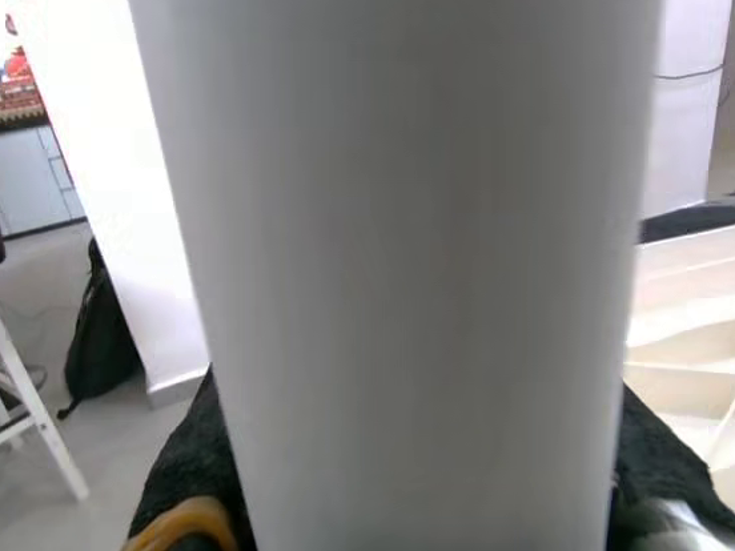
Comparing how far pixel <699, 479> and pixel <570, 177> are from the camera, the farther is pixel <699, 479>.
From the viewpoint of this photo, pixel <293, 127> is 0.045 m away.
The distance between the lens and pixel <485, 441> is 0.055 m.
